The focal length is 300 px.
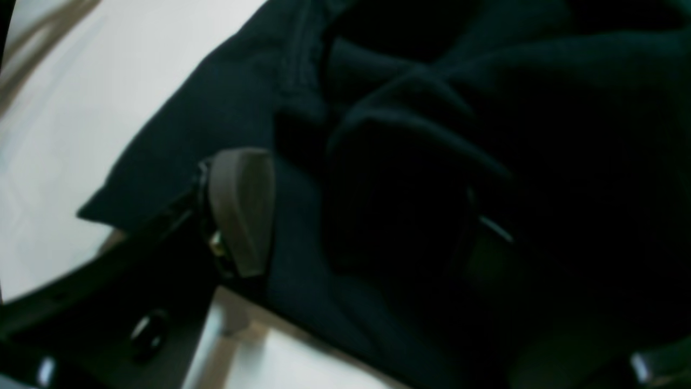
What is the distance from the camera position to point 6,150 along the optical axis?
18.3cm

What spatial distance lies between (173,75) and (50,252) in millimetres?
120

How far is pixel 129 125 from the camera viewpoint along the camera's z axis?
17.7 cm

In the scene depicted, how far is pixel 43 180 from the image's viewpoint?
0.556 feet

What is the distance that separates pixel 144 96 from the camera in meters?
0.184

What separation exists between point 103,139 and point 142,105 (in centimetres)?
2.9

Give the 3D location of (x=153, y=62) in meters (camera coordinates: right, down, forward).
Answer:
(-0.128, -0.088, 0.194)

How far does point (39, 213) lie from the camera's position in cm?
16.1

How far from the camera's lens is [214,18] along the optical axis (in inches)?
8.01

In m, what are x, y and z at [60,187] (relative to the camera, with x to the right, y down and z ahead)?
(-0.163, -0.004, 0.166)

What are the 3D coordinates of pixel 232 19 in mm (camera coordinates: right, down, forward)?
(-77, -119, 200)

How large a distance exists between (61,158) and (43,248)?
55 mm

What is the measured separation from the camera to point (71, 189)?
0.165 metres

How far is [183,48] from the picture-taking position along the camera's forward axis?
0.196 m

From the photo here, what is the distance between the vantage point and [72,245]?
15.1cm
